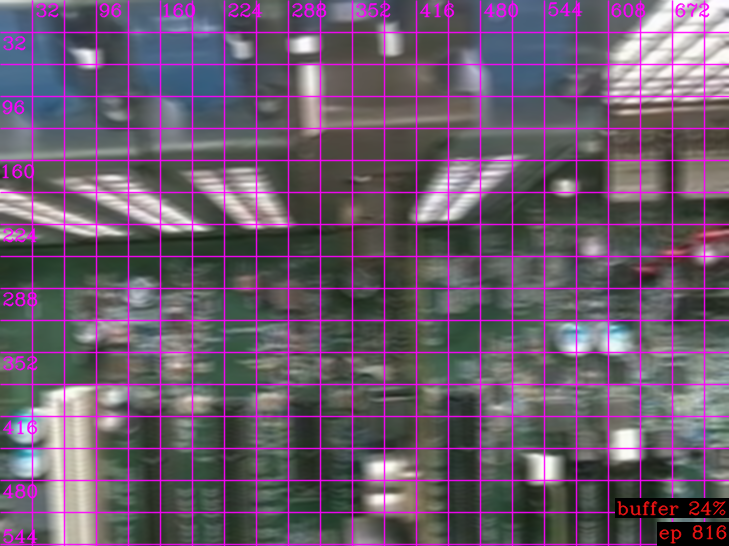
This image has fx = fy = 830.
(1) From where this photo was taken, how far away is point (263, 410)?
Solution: 21.9 cm
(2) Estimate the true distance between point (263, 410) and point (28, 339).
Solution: 6.6 cm
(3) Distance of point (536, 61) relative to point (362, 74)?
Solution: 2.3 cm
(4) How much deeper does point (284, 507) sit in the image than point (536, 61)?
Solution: 11.2 cm
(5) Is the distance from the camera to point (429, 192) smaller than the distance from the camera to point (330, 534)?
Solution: yes
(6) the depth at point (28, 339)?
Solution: 22.0 cm
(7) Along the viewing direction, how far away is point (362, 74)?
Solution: 11.4 cm
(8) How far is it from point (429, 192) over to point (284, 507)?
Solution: 10.2 cm
